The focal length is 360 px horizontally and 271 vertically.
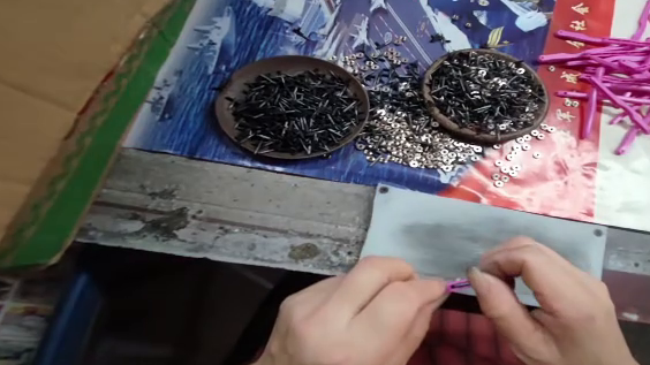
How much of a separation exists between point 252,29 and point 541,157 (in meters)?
0.298

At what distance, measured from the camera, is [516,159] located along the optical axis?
0.954 feet

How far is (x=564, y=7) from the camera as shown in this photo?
12.33 inches

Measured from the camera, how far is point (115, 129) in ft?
0.993

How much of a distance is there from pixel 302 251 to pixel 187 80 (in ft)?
0.682

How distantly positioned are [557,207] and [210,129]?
30.2 centimetres

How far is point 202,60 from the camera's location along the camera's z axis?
32.9cm

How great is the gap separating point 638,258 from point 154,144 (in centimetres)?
42.2

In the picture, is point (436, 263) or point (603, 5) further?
point (603, 5)

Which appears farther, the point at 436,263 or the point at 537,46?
the point at 537,46

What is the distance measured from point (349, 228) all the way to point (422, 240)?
2.35 inches

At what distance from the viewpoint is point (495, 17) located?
1.043 ft

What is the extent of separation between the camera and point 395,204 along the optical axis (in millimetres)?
287

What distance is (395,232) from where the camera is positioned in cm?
28.4

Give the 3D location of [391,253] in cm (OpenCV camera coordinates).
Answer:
(5.4, 7.3, 28.3)

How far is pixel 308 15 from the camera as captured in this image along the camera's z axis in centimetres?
32.9

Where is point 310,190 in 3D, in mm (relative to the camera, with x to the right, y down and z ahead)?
(-8, 8, 306)

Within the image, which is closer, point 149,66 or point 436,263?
point 436,263

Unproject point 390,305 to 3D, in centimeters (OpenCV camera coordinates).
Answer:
(3.2, 7.4, 16.9)

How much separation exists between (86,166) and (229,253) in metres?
0.123

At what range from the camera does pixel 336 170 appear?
30.4cm
